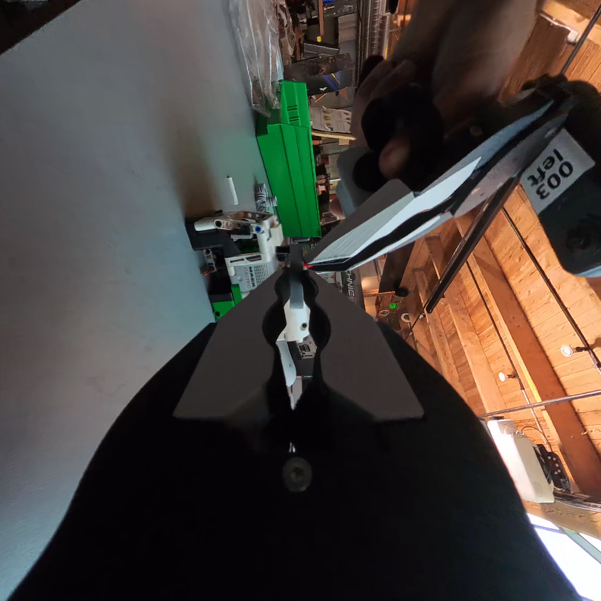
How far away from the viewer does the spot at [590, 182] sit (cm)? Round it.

13 centimeters

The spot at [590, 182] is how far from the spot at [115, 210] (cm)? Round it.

26 centimeters

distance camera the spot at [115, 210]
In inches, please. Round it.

5 inches

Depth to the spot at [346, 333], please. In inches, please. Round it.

4 inches

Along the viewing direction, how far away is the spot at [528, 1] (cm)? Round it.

13 centimeters

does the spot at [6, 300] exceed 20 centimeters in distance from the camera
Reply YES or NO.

NO

